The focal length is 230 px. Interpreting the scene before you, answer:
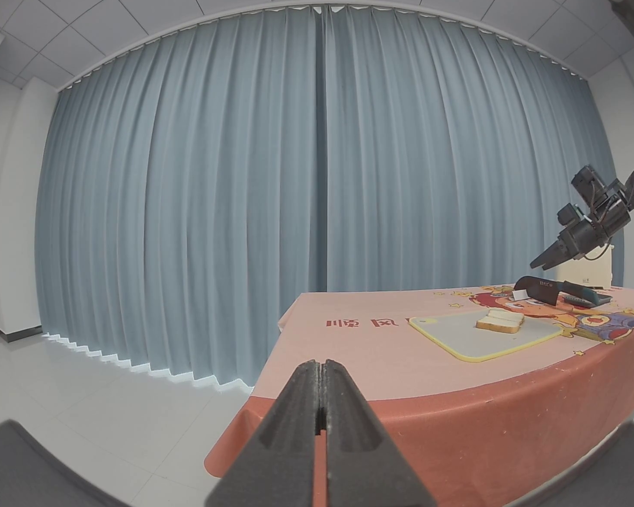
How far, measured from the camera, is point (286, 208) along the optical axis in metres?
1.238

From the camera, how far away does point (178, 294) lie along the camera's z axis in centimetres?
128.8

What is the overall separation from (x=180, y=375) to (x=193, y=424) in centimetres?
50.0

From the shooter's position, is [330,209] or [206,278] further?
[206,278]

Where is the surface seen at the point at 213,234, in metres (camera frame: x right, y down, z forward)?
(-0.618, -0.115, 1.265)

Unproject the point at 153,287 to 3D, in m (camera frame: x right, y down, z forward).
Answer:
(-1.084, 0.231, 1.282)

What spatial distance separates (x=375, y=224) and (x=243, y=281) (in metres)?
0.816

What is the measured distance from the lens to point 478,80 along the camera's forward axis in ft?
3.842

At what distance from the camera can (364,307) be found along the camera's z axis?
55.8cm

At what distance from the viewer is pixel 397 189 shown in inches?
48.10

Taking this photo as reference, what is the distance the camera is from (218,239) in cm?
127.7

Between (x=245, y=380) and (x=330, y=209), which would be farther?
(x=245, y=380)

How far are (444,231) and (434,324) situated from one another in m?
1.020

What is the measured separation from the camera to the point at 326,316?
1.613 feet

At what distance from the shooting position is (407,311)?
50.1cm

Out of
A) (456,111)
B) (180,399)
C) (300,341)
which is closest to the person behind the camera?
(300,341)

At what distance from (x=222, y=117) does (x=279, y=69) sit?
1.663ft

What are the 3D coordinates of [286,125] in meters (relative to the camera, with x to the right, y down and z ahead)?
(-0.183, -0.766, 1.229)

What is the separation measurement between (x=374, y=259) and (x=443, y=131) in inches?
36.81

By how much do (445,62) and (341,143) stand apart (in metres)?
1.111

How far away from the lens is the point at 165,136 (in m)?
1.264

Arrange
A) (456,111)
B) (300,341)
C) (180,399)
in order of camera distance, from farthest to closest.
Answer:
(456,111) → (180,399) → (300,341)
